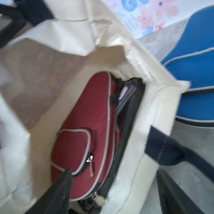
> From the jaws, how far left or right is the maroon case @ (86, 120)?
left by 0.075 metres
